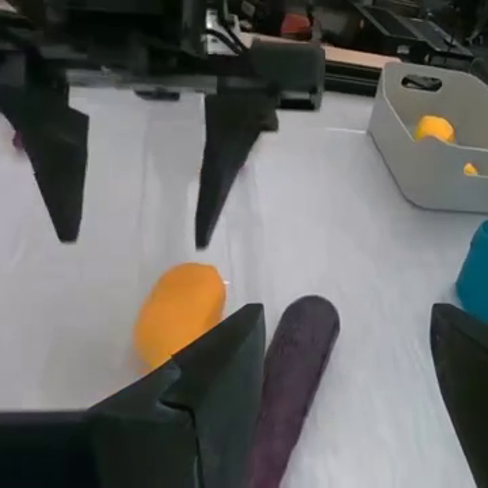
Which side of the eggplant located at (292, 366), left or right in the image, would need padding to protect it from a sideways knock against the orange fruit located at (180, 311)? left
Suppose the orange fruit located at (180, 311) and the eggplant located at (292, 366) trade spots. Would the orange fruit located at (180, 311) then be the one farther left in the image? no
